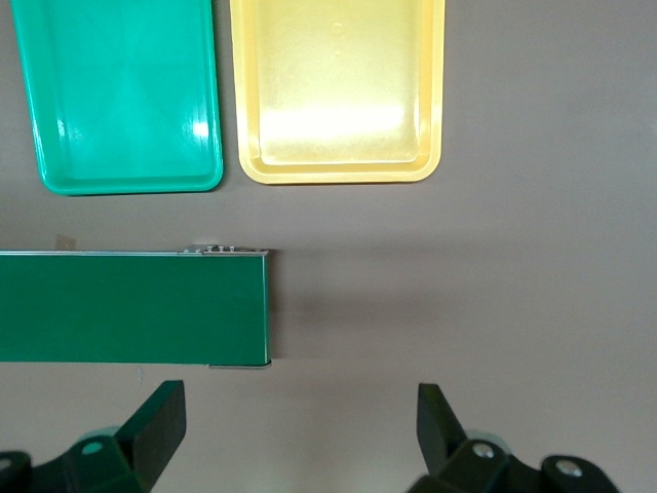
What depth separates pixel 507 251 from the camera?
560mm

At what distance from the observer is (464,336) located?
585mm

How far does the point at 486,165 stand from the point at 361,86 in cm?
19.9

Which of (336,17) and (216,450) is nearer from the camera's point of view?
(336,17)

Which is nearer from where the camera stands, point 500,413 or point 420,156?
point 420,156

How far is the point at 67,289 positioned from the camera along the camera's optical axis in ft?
1.692

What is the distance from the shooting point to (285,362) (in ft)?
1.966

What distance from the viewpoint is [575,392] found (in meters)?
0.596

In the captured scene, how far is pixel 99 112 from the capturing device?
0.541m

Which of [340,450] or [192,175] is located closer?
[192,175]

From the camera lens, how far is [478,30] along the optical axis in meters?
0.509

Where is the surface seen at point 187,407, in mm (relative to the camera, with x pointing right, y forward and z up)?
(-225, 618, -249)

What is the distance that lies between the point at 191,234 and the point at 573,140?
21.36 inches

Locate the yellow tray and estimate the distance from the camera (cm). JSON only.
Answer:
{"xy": [339, 92], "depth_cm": 52.7}

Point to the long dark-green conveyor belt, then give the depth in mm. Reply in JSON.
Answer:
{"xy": [133, 305], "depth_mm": 518}

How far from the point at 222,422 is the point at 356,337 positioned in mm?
255

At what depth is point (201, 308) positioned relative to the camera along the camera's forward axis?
517 mm

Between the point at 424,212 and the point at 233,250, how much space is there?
0.274m

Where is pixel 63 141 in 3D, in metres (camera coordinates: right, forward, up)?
(-0.374, 0.548, 0.149)
